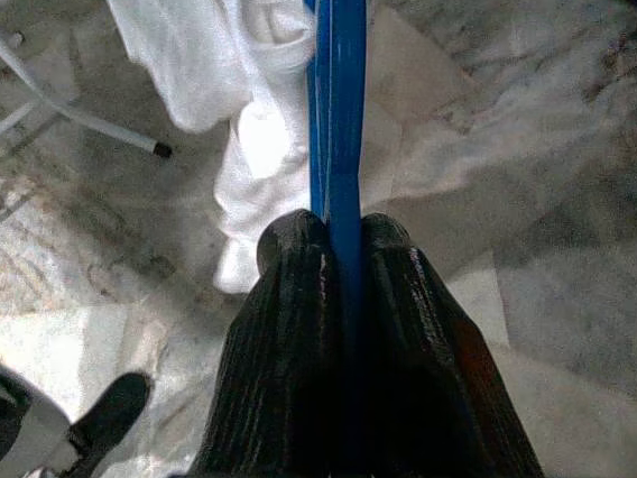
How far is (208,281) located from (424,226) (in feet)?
1.20

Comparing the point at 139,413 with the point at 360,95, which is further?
the point at 139,413

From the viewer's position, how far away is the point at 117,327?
705 millimetres

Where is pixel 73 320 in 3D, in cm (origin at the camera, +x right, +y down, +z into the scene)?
(-39.0, 12.9, 71.0)

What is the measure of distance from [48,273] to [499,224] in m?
0.75

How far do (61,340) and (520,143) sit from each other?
84.8cm

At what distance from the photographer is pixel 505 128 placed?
33.10 inches

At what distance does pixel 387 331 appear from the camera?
6.4cm

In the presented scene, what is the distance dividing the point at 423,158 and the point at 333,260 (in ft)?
2.56

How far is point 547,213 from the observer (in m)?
0.76

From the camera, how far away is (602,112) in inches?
33.45

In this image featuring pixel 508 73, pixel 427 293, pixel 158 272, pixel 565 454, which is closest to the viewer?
pixel 427 293

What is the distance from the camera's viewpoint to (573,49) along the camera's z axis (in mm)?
912

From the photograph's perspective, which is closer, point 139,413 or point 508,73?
point 139,413

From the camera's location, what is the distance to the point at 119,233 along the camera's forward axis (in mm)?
771

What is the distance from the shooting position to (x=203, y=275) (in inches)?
28.96

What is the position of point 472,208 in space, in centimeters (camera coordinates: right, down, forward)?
(25.9, -5.2, 77.1)

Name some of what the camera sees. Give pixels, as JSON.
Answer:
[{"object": "white garment", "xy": [225, 60]}, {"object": "blue hanger", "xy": [335, 93]}]
